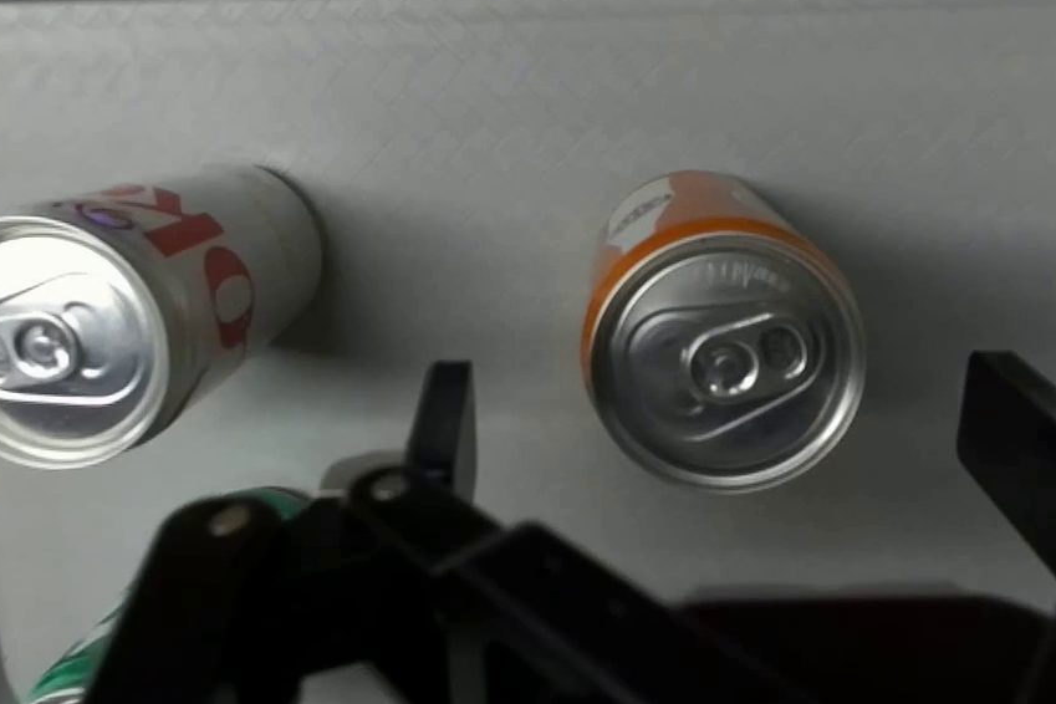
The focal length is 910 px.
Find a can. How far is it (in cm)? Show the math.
Position in the image: (724, 335)
Edges: (587, 310), (864, 356)
Span in pixels = sqrt((864 - 587)^2 + (356 - 310)^2) = 281 px
Real span ≈ 5.4 cm
Distance from the camera = focal length * real span / span in pixels = 910 * 5.4 / 281 = 17.5 cm
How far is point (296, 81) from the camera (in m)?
0.275
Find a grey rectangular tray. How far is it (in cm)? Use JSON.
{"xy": [963, 65], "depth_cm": 25.9}
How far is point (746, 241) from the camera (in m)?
0.172
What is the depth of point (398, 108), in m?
0.274
